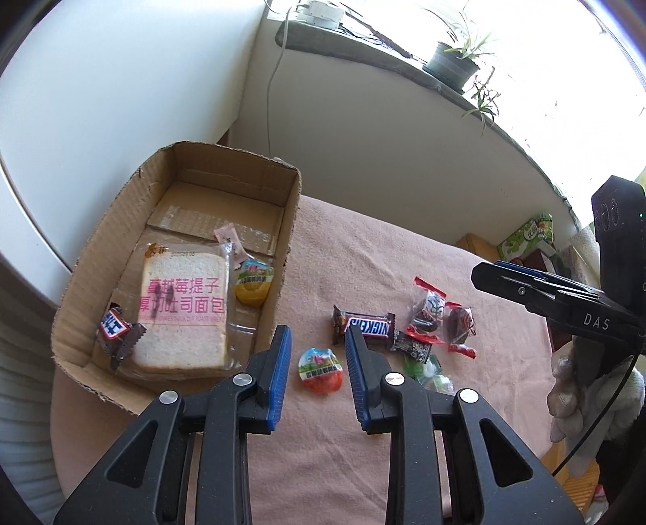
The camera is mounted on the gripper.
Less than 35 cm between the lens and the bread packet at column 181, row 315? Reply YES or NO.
YES

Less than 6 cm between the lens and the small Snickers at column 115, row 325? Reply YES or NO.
NO

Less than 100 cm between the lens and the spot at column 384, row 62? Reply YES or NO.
YES

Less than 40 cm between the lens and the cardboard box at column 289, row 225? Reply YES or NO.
YES

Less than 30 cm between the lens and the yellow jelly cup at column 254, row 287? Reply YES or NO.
YES

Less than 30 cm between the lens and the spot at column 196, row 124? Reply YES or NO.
NO

